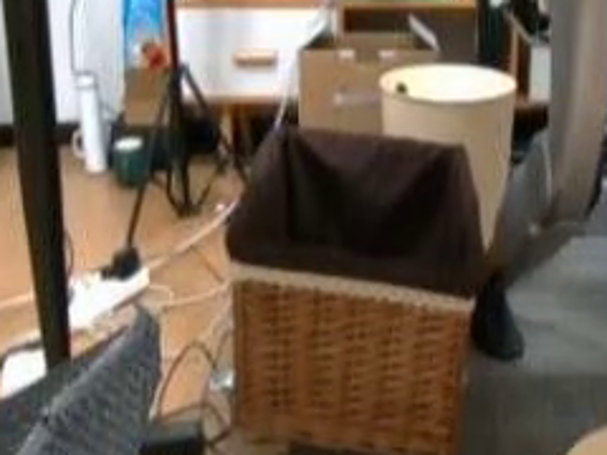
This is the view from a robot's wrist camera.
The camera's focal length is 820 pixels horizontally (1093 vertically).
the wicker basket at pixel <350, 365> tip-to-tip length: 11.5 inches
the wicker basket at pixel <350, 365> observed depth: 41.5 inches
